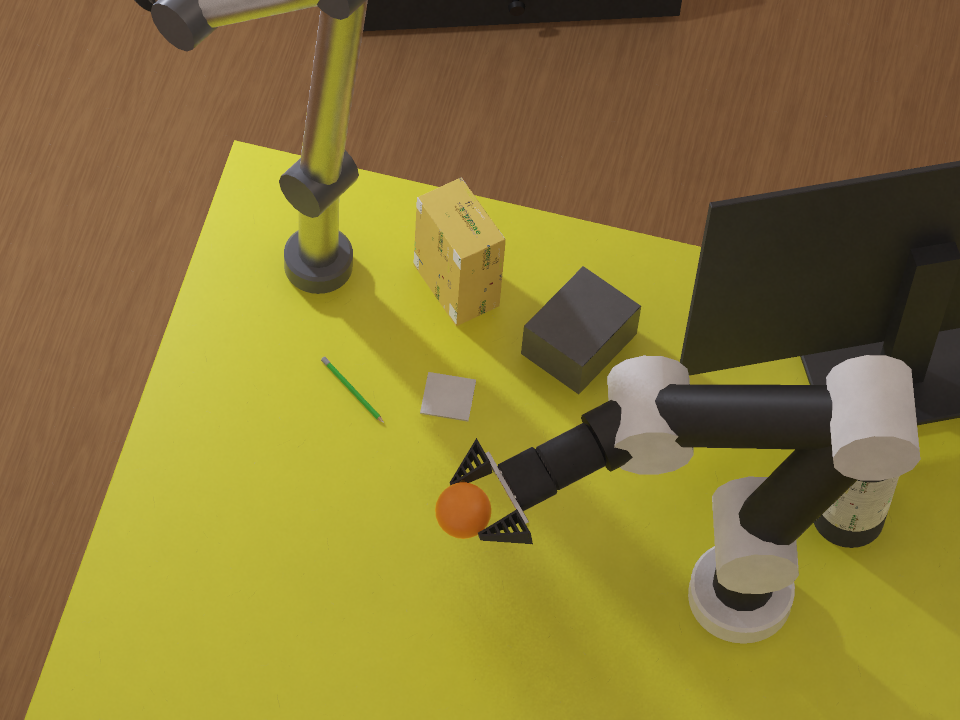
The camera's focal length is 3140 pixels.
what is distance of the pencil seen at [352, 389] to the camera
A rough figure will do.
~385 cm
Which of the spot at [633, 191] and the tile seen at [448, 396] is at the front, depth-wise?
The tile seen at [448, 396]
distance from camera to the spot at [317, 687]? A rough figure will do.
~364 cm
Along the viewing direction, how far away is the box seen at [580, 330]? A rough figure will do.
~384 cm
